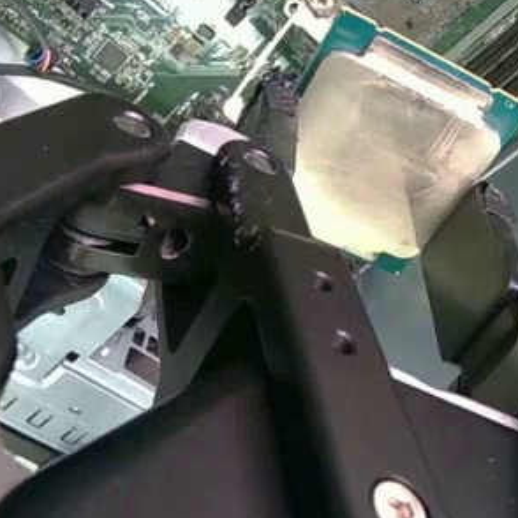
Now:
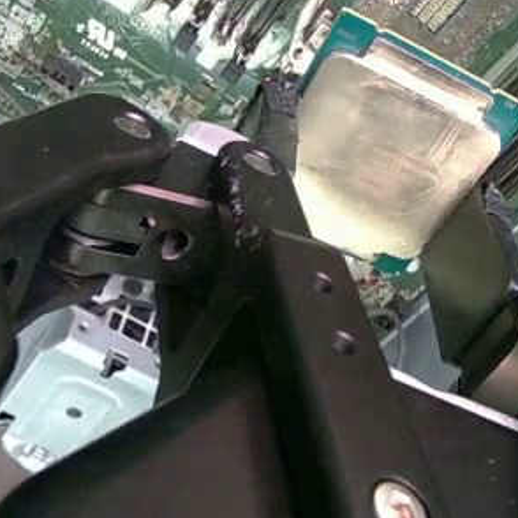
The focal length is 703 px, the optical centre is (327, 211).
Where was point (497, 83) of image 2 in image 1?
[467, 56]
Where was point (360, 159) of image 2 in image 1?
moved
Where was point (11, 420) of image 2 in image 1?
out of view
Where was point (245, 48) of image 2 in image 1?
out of view
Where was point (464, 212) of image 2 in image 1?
on the gripper
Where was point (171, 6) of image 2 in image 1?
out of view
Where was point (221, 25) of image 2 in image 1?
out of view
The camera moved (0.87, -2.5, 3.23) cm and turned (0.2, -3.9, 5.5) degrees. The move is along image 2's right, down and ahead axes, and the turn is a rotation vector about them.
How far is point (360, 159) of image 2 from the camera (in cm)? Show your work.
In image 1: it moved, so can't triangulate
Depth ≈ 14.7 cm
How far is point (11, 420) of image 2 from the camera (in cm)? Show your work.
In image 1: out of view, so can't triangulate
Depth ≈ 27.2 cm
